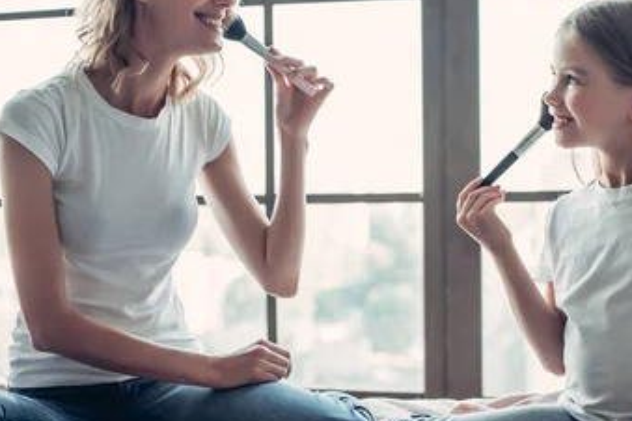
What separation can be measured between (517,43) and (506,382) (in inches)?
26.8

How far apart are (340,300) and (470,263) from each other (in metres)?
0.29

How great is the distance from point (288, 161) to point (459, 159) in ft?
1.58

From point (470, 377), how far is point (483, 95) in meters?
0.56

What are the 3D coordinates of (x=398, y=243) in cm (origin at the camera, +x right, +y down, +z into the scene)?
(17, 7, 200)

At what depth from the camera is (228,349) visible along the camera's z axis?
6.91 ft

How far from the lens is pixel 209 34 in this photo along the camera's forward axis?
1.50m

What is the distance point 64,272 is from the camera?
1404 mm

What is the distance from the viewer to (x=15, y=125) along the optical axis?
137cm

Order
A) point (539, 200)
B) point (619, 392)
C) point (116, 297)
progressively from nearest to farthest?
point (619, 392) < point (116, 297) < point (539, 200)

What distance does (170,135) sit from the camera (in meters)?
1.53

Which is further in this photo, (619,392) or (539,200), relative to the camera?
(539,200)

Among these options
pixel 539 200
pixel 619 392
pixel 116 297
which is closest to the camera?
pixel 619 392

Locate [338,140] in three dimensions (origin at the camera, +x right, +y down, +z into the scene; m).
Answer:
(0.05, -0.14, 2.03)

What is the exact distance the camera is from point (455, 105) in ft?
6.36

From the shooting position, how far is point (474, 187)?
139 cm

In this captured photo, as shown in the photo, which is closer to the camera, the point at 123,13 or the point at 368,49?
the point at 123,13

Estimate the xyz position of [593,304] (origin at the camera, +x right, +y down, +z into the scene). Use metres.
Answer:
(0.35, 0.12, 1.24)

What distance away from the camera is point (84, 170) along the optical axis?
143 cm

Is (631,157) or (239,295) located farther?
(239,295)

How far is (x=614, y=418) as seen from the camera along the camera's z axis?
1.19 meters

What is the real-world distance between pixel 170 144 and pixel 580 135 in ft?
2.03

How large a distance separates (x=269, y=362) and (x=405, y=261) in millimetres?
673
